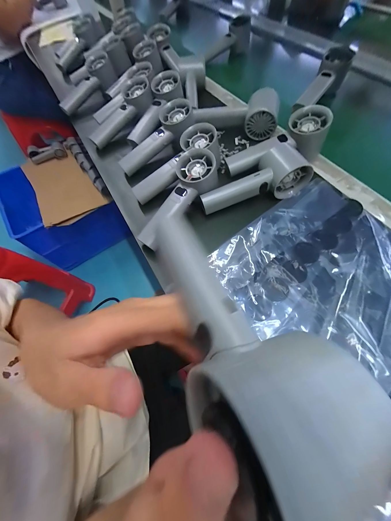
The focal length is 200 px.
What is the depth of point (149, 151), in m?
0.345
